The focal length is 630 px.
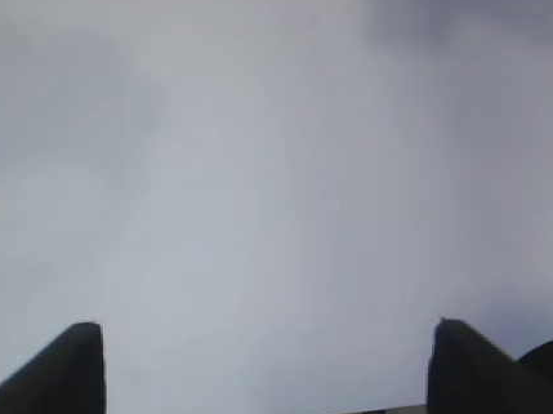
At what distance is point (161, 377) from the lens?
0.33m

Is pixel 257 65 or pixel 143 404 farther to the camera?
pixel 143 404

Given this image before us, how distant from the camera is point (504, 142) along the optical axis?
297 mm

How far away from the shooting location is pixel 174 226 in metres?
0.31

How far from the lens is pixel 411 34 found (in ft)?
0.96

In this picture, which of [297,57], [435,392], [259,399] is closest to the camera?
[435,392]

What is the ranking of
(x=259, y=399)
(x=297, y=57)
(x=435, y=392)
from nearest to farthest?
(x=435, y=392) → (x=297, y=57) → (x=259, y=399)

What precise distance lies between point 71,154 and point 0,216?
4.9cm

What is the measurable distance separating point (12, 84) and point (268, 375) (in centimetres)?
19.3

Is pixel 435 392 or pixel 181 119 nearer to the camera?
pixel 435 392

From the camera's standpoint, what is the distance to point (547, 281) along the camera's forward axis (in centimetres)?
30.6

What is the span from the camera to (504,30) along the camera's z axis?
0.949 ft

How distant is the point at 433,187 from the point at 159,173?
0.13 metres

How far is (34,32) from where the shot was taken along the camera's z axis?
0.995ft

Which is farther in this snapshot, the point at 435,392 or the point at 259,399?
the point at 259,399

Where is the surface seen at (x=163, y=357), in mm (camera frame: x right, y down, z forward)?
(-58, 77, 324)

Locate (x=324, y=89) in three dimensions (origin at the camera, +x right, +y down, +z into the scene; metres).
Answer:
(0.022, -0.055, 0.299)

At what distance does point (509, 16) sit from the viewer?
288 mm

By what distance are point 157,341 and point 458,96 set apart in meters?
0.19

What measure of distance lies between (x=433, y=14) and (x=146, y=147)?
14.8 centimetres

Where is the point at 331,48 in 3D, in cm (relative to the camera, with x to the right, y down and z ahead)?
(2.6, -7.4, 29.6)

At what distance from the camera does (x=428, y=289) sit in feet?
1.02

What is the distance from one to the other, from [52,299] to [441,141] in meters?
0.21
